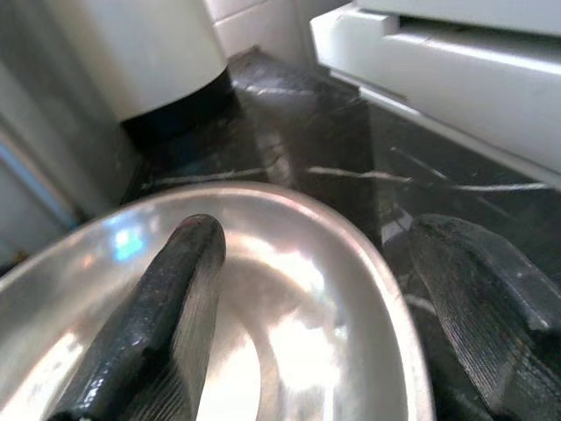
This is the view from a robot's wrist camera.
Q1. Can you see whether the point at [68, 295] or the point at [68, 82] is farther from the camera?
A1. the point at [68, 82]

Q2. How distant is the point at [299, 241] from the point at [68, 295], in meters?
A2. 0.123 meters

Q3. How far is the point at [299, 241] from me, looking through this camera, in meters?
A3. 0.153 meters

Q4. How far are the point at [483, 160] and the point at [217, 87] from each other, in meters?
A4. 0.250 meters

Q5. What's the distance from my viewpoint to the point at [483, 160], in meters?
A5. 0.195 meters

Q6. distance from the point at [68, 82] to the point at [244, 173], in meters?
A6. 0.126 meters

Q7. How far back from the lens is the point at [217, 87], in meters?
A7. 0.347 meters

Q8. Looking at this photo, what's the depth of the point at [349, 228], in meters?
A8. 0.136 meters

